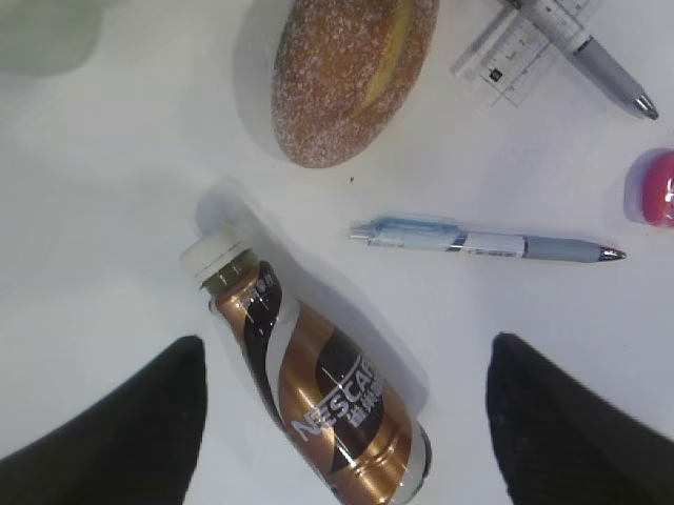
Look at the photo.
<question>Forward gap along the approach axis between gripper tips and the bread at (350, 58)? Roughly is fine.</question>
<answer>Estimated 12 centimeters.</answer>
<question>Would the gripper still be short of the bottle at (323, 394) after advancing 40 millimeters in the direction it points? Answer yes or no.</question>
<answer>Yes.</answer>
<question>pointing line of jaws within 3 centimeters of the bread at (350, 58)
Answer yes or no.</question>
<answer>No.</answer>
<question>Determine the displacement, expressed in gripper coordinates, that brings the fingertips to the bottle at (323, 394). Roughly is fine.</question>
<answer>Move the gripper 1 centimeter left, 9 centimeters down and 10 centimeters forward.</answer>
